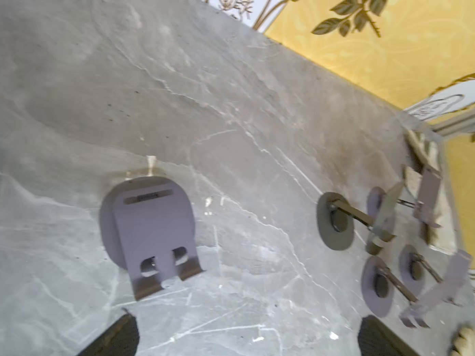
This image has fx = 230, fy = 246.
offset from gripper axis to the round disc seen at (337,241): 13.8 centimetres to the right, then 11.8 centimetres down
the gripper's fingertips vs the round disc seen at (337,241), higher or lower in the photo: lower
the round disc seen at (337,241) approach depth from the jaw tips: 21.4 centimetres
